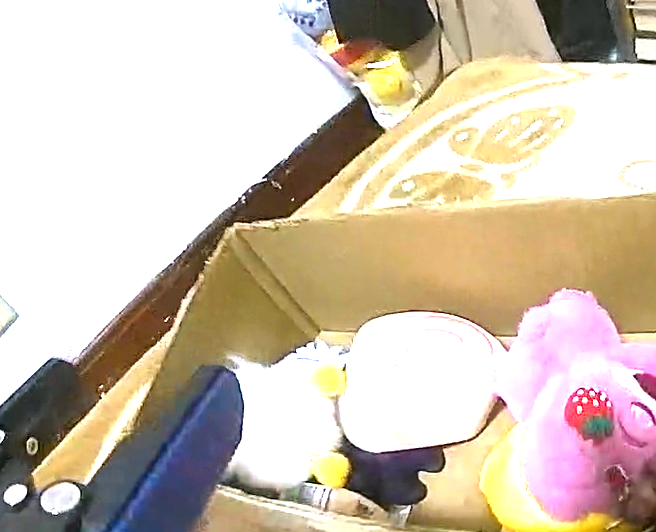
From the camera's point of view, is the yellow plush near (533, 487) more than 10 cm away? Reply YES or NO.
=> YES.
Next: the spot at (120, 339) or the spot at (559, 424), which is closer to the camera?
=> The spot at (559, 424).
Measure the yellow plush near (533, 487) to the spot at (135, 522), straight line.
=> 15.6 cm.
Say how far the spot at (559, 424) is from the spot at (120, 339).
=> 118.7 cm.
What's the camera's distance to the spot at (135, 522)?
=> 8.0 cm.
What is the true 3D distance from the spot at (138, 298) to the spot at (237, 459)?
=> 105.6 cm.
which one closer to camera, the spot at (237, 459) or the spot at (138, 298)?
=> The spot at (237, 459).
